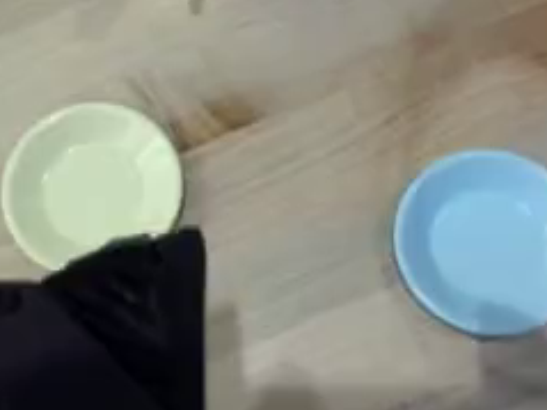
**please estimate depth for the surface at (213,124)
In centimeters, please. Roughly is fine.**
In camera coordinates, the surface at (213,124) has a depth of 38 centimeters.

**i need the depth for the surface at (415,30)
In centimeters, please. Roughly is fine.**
The distance from the camera to the surface at (415,30) is 39 centimeters.

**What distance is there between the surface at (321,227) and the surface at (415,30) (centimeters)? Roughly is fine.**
Between the surface at (321,227) and the surface at (415,30), the distance is 10 centimeters.

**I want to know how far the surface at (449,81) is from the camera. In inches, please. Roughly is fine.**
The range from the camera to the surface at (449,81) is 15 inches.

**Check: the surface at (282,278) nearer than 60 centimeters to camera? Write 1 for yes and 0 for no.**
1

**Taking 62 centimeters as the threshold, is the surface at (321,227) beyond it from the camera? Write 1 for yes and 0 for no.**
0

